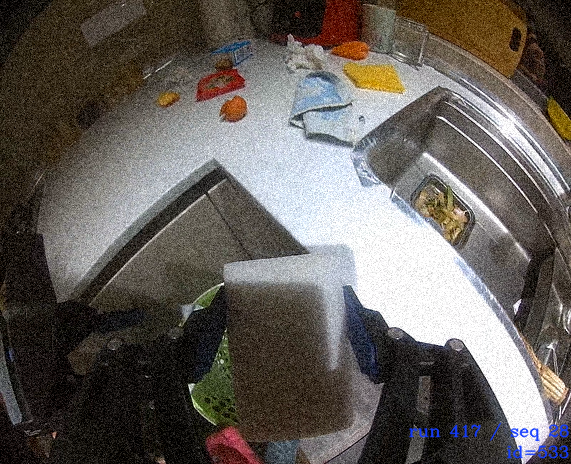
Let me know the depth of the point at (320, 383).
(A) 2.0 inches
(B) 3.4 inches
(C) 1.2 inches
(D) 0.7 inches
B
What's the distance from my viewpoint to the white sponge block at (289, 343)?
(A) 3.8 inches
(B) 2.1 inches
A
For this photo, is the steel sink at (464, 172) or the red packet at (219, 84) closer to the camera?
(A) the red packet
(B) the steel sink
A
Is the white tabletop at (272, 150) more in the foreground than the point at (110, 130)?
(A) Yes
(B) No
A
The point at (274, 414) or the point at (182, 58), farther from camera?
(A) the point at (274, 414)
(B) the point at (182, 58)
B
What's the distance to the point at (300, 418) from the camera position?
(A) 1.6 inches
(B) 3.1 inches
B
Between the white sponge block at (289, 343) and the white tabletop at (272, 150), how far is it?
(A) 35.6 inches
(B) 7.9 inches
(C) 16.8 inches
B
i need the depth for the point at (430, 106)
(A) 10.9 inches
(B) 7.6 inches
A
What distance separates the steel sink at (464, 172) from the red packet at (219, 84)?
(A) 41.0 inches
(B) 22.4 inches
B
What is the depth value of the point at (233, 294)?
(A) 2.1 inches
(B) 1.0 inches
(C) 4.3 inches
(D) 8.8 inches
C
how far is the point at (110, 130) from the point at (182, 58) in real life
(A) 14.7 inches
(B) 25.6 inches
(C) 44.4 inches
A
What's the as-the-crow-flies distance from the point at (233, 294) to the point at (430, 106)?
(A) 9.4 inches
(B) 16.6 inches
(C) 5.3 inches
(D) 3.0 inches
B
